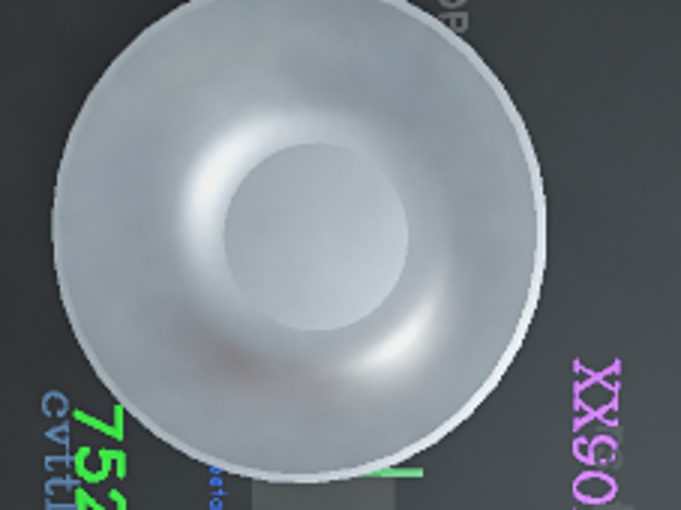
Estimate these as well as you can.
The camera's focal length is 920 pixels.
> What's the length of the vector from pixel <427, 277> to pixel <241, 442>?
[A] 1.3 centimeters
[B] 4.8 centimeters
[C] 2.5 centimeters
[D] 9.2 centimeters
D
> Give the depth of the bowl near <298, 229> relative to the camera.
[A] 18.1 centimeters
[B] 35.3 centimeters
B
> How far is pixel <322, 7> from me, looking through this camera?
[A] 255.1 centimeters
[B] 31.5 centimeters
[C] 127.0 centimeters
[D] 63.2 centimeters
B
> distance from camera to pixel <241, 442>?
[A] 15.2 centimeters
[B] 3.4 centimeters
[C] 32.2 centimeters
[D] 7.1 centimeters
C
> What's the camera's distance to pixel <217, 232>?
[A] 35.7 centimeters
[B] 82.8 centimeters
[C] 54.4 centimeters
A
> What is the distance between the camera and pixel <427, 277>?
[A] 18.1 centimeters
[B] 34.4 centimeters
B
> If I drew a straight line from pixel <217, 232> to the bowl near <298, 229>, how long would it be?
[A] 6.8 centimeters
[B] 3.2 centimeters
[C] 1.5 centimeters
B
